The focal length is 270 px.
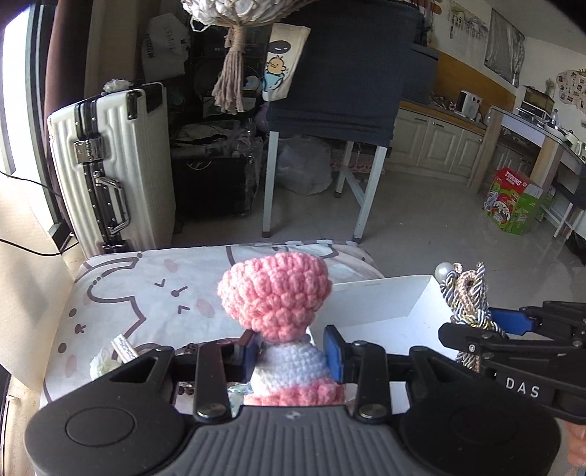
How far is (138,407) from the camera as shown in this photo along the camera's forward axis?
56 mm

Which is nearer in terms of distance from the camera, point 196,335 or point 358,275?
point 196,335

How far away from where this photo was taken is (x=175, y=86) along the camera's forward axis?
1.005 metres

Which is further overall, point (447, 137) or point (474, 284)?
point (447, 137)

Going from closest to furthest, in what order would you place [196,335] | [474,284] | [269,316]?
[269,316], [474,284], [196,335]

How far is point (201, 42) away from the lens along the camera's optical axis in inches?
38.44

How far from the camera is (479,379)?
6.6 cm

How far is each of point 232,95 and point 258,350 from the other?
535 millimetres

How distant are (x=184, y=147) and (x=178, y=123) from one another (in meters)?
0.381

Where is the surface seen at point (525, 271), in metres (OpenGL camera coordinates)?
(1.227, -0.024, -1.046)

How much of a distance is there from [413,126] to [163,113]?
59.24 inches

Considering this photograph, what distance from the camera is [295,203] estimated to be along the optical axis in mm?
1173

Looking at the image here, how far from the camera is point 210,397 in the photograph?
0.065 meters

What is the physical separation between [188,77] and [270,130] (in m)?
0.759

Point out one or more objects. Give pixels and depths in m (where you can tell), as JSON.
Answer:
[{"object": "cream yarn ball", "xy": [104, 366]}, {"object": "open white cardboard box", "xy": [385, 304], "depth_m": 0.477}, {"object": "cartoon-printed cloth table cover", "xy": [146, 289], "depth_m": 0.500}]

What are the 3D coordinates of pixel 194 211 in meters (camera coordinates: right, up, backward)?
(-0.364, 0.206, -0.955)

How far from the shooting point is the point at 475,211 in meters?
1.463

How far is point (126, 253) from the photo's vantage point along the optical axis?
0.555 metres
